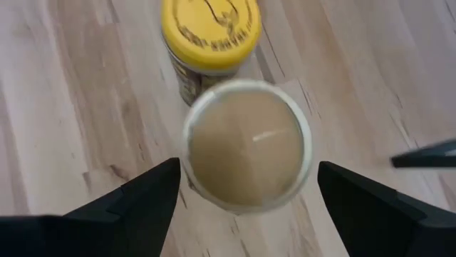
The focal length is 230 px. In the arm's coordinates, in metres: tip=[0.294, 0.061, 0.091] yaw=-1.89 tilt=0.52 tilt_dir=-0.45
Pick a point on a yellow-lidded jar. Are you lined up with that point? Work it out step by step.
Yellow-lidded jar: at (211, 28)
Going straight down, the gripper lands at: (251, 169)
Offset right in the picture ~ -0.020 m
Offset up in the picture ~ 0.064 m
Picture right, in the arm's axes = (cos(yaw), sin(yaw)) = (cos(-1.89), sin(-1.89)) = (-0.314, -0.949)
Picture up, in the arm's axes = (-sin(yaw), cos(yaw)) = (0.949, -0.314)
Move = offset right * picture right + offset up * picture up = -0.020 * (-0.314, -0.949) + 0.064 * (0.949, -0.314) = (0.067, -0.001) m
New position = tip + move = (0.294, 0.061) + (0.067, -0.001) = (0.361, 0.060) m
Length of the move = sqrt(0.067**2 + (-0.001)**2) = 0.067 m
Lined up (within 0.02 m)? 0.067 >= 0.02, so no
